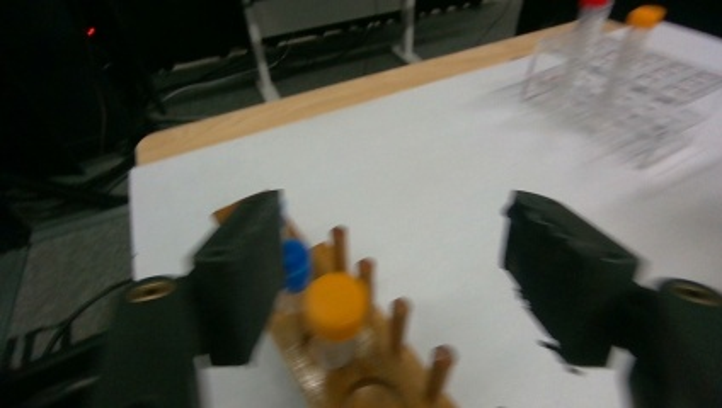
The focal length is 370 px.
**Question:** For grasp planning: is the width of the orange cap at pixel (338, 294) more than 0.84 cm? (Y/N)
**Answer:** Y

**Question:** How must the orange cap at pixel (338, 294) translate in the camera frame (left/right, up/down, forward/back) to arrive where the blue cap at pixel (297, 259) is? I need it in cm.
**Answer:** 1.6 cm to the left, 1.0 cm up, 1.4 cm forward

